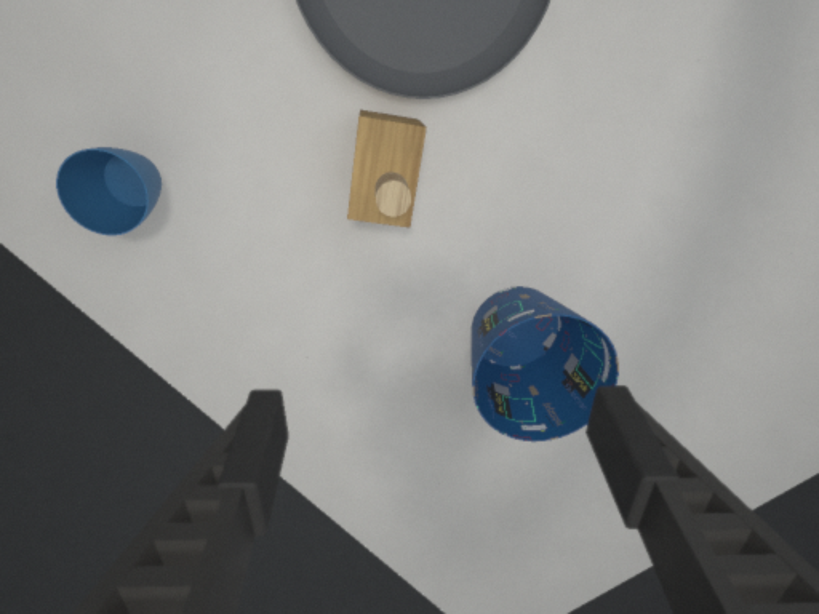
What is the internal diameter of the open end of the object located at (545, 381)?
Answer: 11.9cm
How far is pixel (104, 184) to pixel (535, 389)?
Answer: 42.1cm
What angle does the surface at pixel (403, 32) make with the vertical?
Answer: 90 deg
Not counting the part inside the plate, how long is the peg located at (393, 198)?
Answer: 3.5cm
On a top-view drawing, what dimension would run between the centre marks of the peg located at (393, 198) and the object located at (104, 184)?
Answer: 21.3cm
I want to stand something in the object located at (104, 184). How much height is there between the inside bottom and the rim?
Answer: 5.4cm
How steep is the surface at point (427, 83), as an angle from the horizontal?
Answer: 33 deg
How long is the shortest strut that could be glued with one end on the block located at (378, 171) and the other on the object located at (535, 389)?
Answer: 10.7cm
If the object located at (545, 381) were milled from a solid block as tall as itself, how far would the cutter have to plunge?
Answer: 9.8cm
